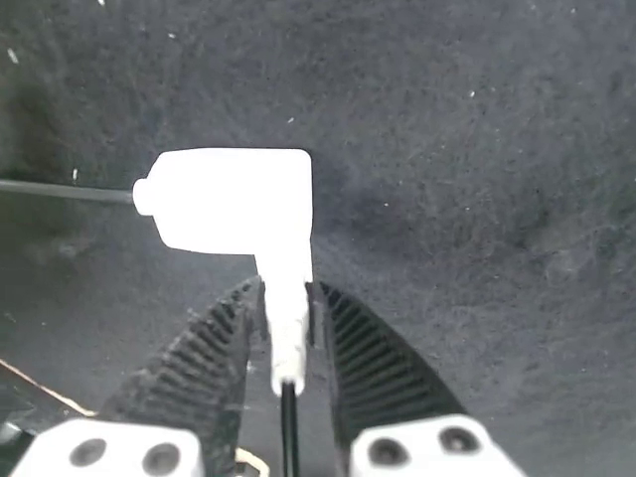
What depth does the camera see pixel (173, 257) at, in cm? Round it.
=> 17 cm.
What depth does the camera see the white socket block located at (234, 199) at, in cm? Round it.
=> 14 cm.
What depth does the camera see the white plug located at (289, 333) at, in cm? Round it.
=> 12 cm.
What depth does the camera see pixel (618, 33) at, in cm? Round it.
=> 11 cm.
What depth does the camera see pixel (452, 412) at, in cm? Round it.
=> 8 cm.
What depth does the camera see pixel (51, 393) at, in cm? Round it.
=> 24 cm.
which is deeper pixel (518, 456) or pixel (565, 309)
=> Pixel (518, 456).
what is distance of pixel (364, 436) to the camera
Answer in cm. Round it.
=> 8 cm.
